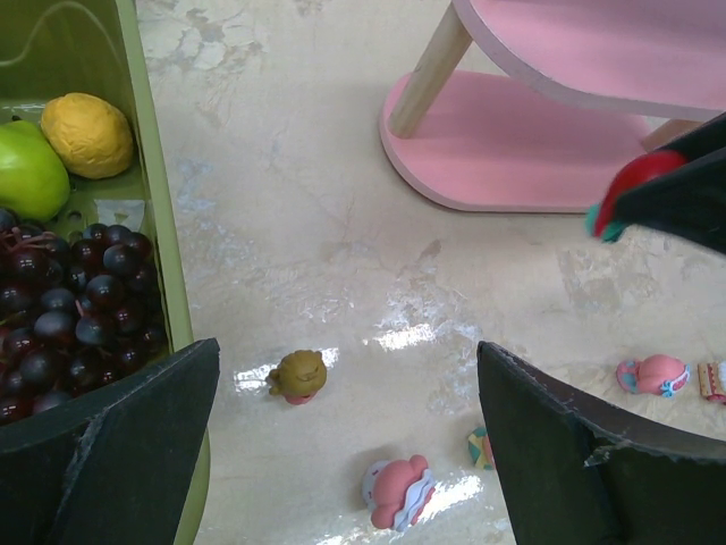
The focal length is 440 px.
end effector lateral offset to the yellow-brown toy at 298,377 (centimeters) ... left 4.3
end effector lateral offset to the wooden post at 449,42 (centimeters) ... right 7.3
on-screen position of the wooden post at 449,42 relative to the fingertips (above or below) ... above
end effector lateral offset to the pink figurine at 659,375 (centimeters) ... right 29.1
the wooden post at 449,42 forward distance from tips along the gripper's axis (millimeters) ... 290
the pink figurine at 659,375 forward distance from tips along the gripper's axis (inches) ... 5.1
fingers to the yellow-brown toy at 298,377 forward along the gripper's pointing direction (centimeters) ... 7.8
